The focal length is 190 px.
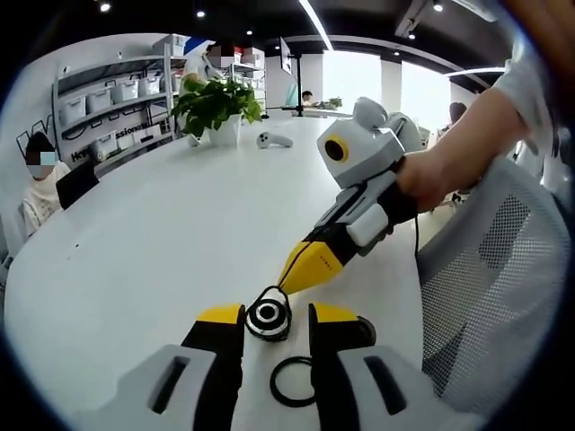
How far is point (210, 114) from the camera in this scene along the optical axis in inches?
23.12

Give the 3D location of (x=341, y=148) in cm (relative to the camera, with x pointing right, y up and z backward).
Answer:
(5.4, 6.7, -16.8)

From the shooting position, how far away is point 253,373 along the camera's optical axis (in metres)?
0.117

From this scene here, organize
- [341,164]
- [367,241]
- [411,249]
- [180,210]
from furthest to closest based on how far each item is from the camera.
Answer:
[180,210] > [411,249] > [341,164] > [367,241]

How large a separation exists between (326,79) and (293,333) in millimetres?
5490

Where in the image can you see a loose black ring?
[296, 380]

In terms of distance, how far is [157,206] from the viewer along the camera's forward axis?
33.6 centimetres

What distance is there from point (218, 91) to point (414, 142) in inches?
31.28

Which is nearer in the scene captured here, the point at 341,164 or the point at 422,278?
the point at 341,164

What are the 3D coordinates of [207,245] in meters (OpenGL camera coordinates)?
(-0.107, -0.037, -0.244)

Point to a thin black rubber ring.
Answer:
(268, 293)

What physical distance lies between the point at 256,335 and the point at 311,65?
18.782 feet

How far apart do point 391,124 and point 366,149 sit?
68.4 centimetres

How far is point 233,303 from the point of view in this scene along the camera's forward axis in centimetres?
17.5

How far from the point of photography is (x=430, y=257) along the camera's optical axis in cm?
20.1

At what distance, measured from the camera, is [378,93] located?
12.183ft

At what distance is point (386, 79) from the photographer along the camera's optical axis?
3.434 metres

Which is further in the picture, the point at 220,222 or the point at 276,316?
the point at 220,222

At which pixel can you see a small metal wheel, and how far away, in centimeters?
(268, 318), 14.4 centimeters

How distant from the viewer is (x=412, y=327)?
13.7 cm
